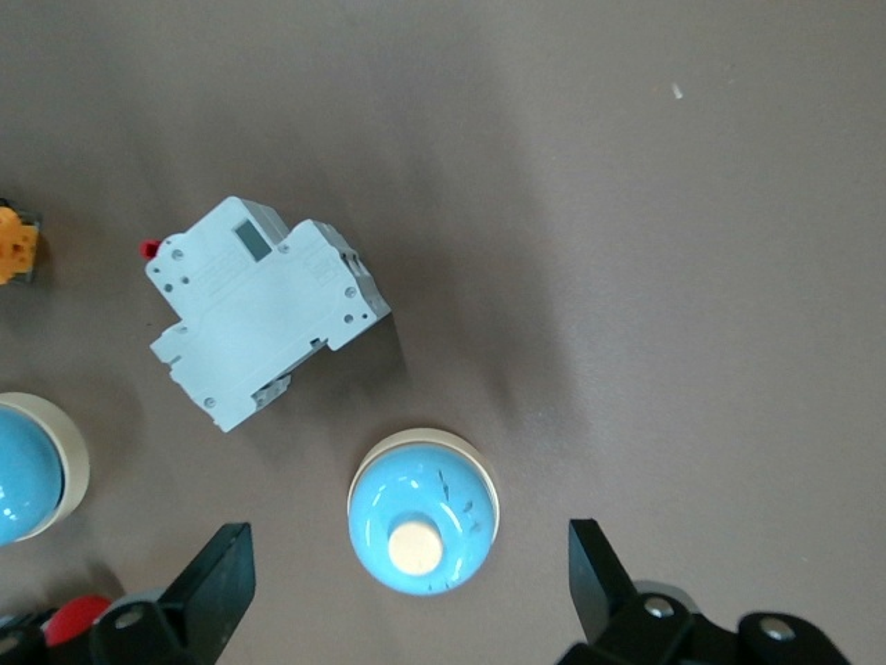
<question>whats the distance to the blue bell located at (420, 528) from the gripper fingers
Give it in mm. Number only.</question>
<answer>31</answer>
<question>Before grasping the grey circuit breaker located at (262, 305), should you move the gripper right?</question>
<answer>No.</answer>
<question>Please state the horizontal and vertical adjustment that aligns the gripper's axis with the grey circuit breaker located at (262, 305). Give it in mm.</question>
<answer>55 to the left / 67 up</answer>
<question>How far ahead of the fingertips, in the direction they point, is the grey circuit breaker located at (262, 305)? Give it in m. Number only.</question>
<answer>0.036</answer>
